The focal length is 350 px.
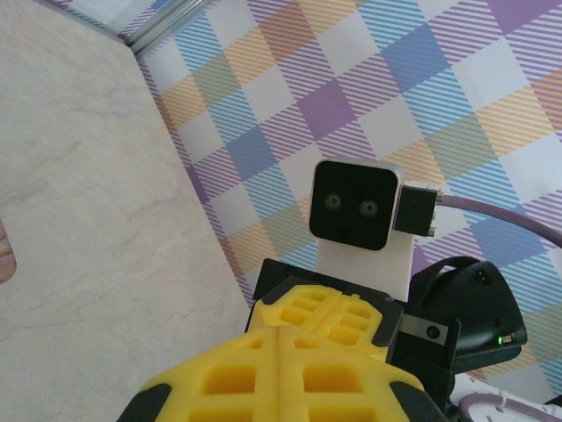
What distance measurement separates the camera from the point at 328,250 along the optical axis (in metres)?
0.184

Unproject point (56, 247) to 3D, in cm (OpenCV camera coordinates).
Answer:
(-25.1, 4.0, 38.2)

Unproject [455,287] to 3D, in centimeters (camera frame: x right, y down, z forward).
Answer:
(11.2, 4.9, 22.5)

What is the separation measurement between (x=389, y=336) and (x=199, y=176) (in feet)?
2.266

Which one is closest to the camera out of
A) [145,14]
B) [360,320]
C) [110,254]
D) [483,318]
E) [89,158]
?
[360,320]

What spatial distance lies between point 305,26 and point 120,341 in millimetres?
623

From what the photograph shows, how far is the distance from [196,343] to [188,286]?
0.089m

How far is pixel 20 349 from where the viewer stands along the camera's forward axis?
1.014 ft

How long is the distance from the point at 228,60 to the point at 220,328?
531mm

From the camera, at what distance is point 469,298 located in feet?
0.714

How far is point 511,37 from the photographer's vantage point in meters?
0.582

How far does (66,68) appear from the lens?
52.3 centimetres

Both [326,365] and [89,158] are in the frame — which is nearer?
[326,365]

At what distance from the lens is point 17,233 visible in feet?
1.150

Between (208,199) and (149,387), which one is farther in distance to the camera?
(208,199)

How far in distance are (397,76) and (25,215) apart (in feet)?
1.992

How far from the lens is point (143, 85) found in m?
0.703

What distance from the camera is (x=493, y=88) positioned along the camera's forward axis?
596mm

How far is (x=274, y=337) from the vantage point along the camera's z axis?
81 mm

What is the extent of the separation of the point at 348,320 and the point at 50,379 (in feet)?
1.067

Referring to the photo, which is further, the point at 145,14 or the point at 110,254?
the point at 145,14

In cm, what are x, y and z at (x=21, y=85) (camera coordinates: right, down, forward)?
(-32.9, -15.8, 43.4)

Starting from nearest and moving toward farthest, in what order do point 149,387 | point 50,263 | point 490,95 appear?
point 149,387 < point 50,263 < point 490,95
